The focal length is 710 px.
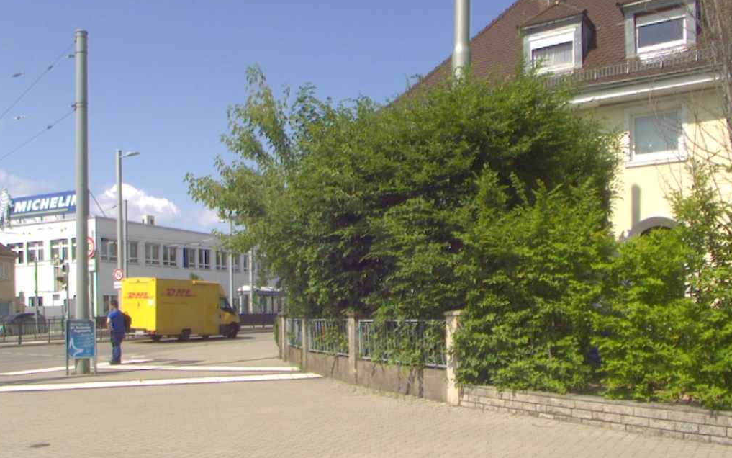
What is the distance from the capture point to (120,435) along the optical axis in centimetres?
767

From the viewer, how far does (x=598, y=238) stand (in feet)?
25.6

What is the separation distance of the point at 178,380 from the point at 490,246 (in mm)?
7687

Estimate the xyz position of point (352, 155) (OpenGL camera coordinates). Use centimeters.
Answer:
(-22, 107, -1104)

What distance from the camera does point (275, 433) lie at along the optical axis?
7.77 meters

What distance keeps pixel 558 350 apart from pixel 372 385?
3.78 m

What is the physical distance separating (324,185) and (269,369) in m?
5.68

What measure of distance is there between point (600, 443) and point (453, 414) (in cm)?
235

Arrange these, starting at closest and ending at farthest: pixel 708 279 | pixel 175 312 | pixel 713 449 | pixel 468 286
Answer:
pixel 713 449
pixel 708 279
pixel 468 286
pixel 175 312

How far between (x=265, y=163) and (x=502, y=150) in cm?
777

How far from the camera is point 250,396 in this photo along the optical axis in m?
11.1

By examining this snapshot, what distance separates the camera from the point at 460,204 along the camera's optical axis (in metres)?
9.84

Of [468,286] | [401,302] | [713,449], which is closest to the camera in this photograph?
[713,449]

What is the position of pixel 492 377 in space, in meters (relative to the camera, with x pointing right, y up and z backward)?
(1.66, -1.88, -9.27)

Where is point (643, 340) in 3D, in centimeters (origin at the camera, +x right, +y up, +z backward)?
(283, -110, -730)

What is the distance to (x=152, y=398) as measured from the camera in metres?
11.1

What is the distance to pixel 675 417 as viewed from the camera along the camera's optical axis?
6892 millimetres

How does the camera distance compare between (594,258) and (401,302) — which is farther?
(401,302)

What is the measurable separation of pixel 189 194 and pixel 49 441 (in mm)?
9158

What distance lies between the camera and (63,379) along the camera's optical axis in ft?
47.4

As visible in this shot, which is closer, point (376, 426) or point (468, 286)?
point (376, 426)

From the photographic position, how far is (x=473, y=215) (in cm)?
974
